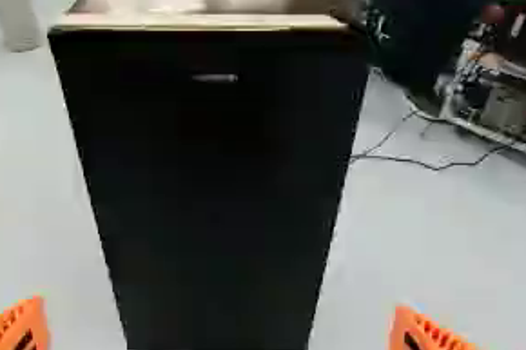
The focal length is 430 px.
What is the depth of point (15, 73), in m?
2.394
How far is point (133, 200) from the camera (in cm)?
76.2
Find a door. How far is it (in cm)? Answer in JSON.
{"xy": [211, 198], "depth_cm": 75.4}
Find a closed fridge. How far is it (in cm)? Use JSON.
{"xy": [211, 37], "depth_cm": 58.4}
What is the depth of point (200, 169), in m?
0.714
